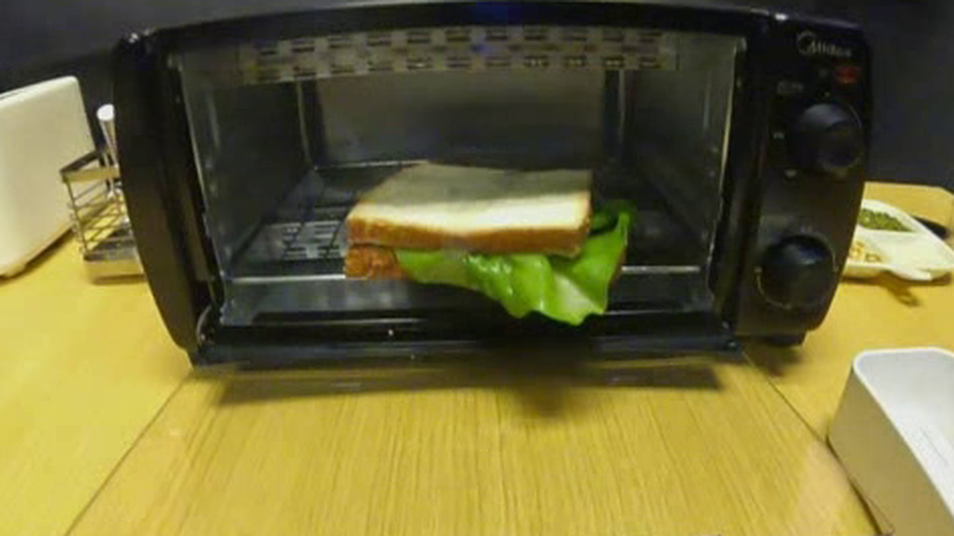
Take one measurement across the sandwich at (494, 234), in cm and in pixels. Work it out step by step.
True size ≈ 12.2 cm
Edges: (348, 213), (622, 254)
Apparent size = √((622 - 348)² + (254 - 213)²) = 277 px
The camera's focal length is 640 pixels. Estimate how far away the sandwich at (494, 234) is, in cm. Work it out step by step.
Depth = focal length × true size / apparent size = 640 × 12.2 / 277 = 28.2 cm
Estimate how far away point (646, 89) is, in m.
0.349
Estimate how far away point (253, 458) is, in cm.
27.6
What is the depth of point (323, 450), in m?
0.281
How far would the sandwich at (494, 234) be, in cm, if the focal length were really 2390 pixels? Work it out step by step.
Depth = focal length × true size / apparent size = 2390 × 12.2 / 277 = 105.3 cm
